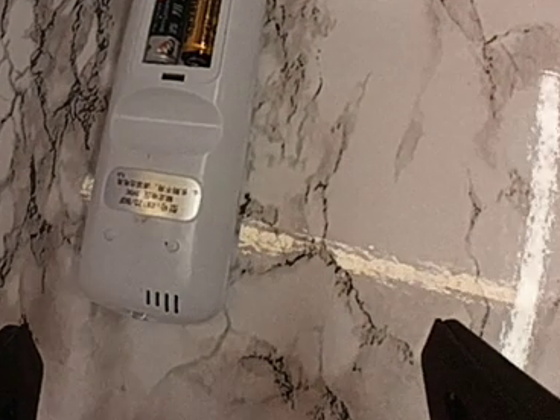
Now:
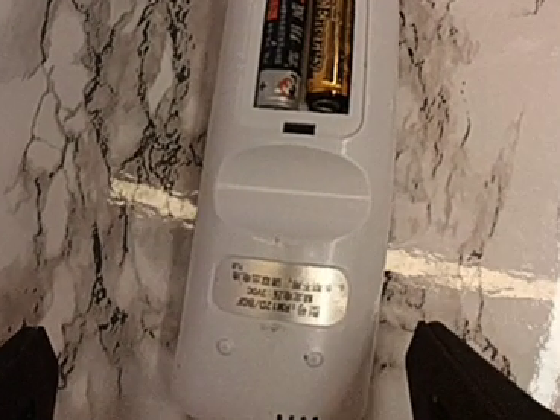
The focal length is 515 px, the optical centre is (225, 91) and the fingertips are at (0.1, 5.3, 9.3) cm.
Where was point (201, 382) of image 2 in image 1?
[93, 265]
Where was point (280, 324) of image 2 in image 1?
[148, 217]
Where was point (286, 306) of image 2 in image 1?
[153, 204]
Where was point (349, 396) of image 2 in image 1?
[203, 281]
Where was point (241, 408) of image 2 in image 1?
[120, 286]
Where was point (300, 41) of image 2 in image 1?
[180, 16]
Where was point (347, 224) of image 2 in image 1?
[202, 145]
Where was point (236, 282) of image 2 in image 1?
[119, 186]
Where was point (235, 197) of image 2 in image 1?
[124, 124]
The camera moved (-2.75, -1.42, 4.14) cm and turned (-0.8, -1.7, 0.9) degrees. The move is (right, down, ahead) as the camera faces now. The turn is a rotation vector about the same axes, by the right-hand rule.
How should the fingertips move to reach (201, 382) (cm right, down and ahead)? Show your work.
Same point in image 1: (93, 265)
Lens distortion: too large to triangulate
Depth ≈ 9.9 cm
Right of the camera ≈ -0.5 cm
Down from the camera ≈ 6.3 cm
From the fingertips = (right, down, depth) − fingertips = (-0.5, 6.3, 9.9) − (0.1, 5.3, 9.3) = (-0.6, 1.0, 0.6) cm
Between the fingers? maybe
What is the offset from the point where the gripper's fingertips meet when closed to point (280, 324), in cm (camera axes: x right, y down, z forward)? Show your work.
Same point in image 1: (148, 217)
Lens distortion: large, but it has little effect on this depth
With the camera's turn undone = (148, 217) rotated by (0.8, 1.7, -0.9) degrees = (166, 210)
Parallax in x = 166 − 280 = -114 px
Pixels from centre = 166 − 225 = -59 px
Depth = (focal length × move right − pixels from centre × move ahead) ÷ parallax = (515 × (-2.75) − (-59) × 4.14) ÷ (-114) = (-1416.25 − (-244.26)) ÷ (-114) = -1171.99 ÷ (-114) = 10.3 cm
Right of the camera ≈ 1.2 cm
Down from the camera ≈ 5.1 cm
From the fingertips = (right, down, depth) − fingertips = (1.2, 5.1, 10.3) − (0.1, 5.3, 9.3) = (1.1, -0.2, 1.0) cm
Between the fingers? maybe
